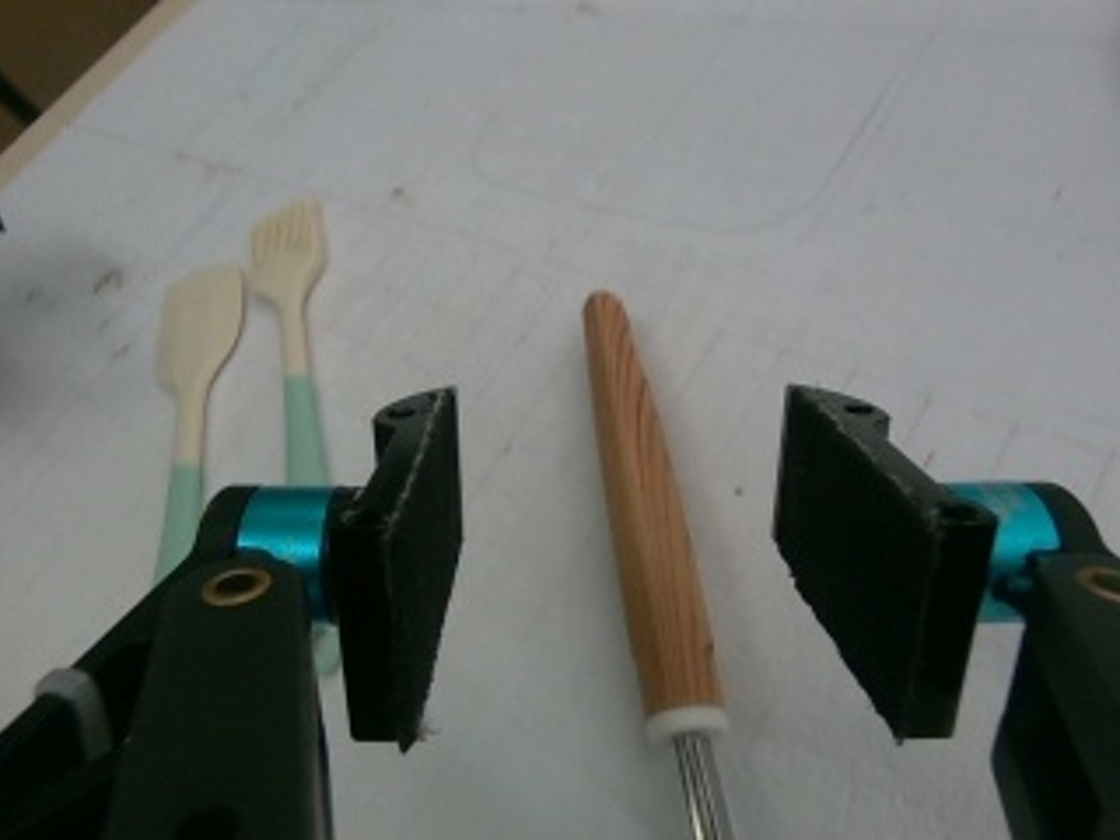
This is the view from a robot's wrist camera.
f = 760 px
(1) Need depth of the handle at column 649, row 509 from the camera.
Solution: ~177 mm
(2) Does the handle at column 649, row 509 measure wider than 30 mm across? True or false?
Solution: false
